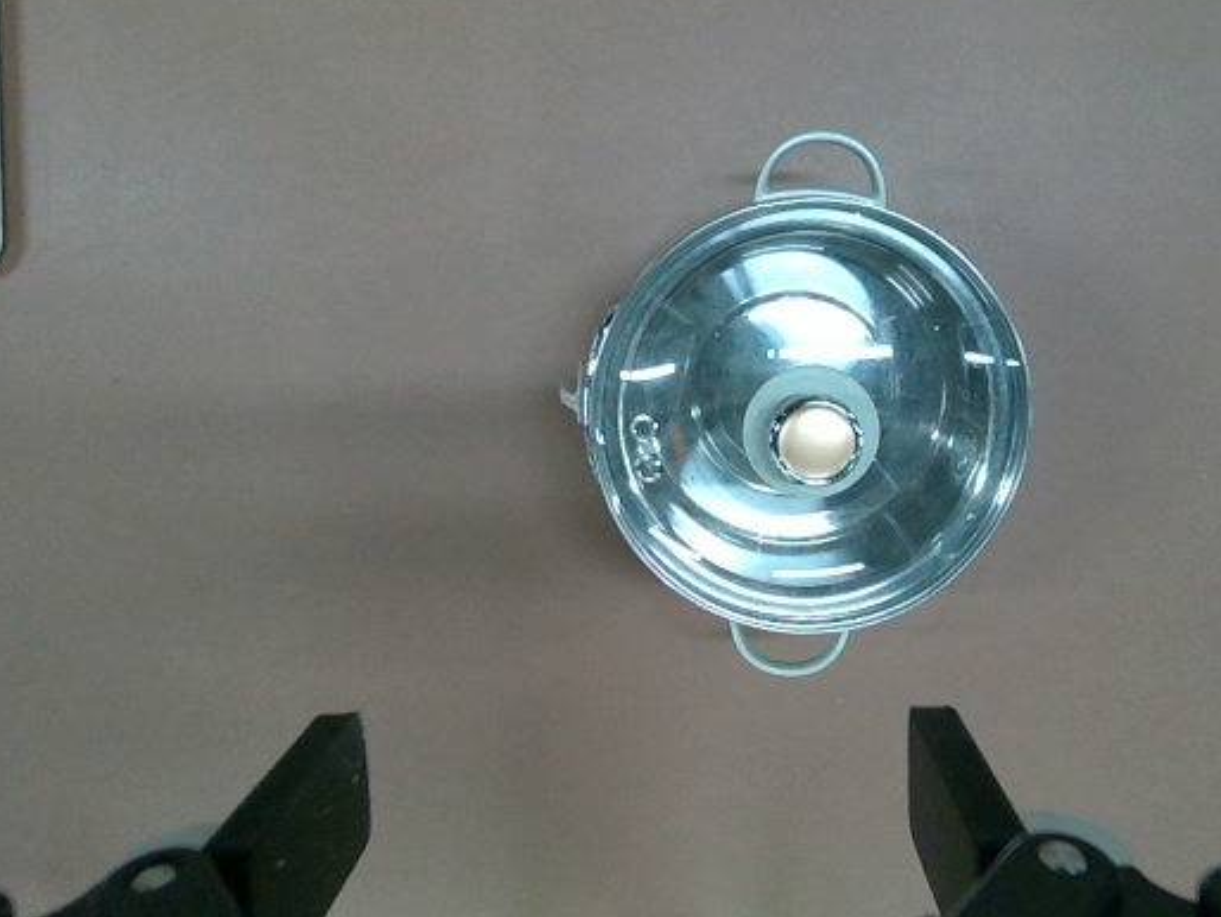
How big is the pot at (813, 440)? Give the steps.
Actual span ≈ 24.3 cm
Edge pixels: (647, 565), (970, 267)
Span in pixels = √((970 - 647)² + (565 - 267)²) = 439 px
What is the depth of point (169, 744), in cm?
68.1
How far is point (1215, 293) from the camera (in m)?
0.615
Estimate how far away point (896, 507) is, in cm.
57.5
